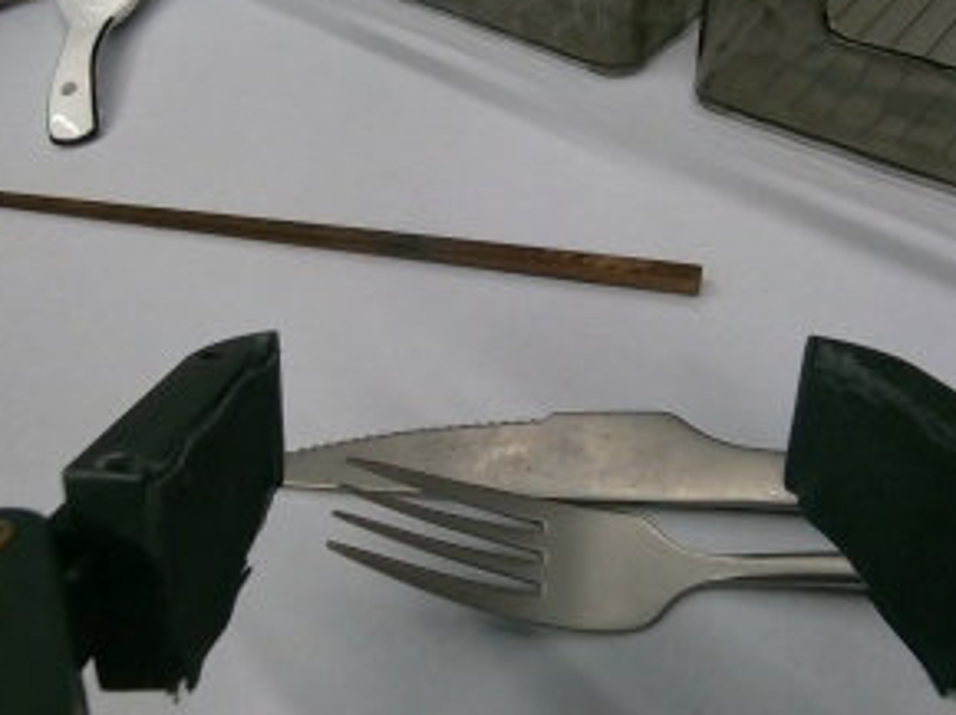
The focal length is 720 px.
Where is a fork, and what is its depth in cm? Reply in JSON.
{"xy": [601, 574], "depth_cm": 13.0}
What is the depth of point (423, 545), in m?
0.139
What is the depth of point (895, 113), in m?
0.175
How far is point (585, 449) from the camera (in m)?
0.147
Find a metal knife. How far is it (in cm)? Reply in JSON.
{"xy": [621, 459], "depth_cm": 14.4}
